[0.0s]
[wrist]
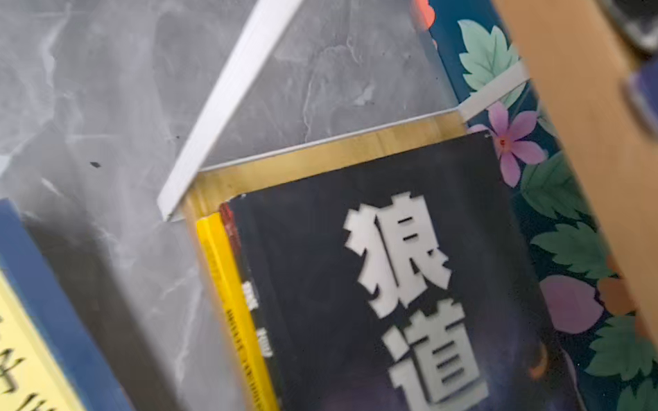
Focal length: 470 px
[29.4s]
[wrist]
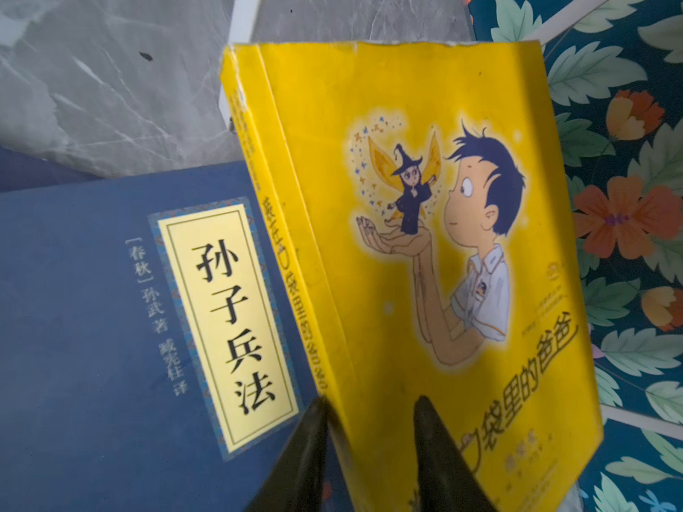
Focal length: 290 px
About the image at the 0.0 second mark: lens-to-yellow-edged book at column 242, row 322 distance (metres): 0.195
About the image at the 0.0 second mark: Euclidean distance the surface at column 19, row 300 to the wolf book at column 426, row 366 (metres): 0.170
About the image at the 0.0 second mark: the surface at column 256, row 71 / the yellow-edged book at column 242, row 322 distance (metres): 0.106
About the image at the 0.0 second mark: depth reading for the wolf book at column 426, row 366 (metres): 0.218
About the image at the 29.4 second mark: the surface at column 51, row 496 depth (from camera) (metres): 0.101
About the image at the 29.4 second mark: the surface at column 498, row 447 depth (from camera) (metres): 0.120
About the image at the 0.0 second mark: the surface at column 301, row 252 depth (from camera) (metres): 0.200
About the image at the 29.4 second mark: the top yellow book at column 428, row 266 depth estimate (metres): 0.106
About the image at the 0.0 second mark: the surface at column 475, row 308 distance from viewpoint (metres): 0.238
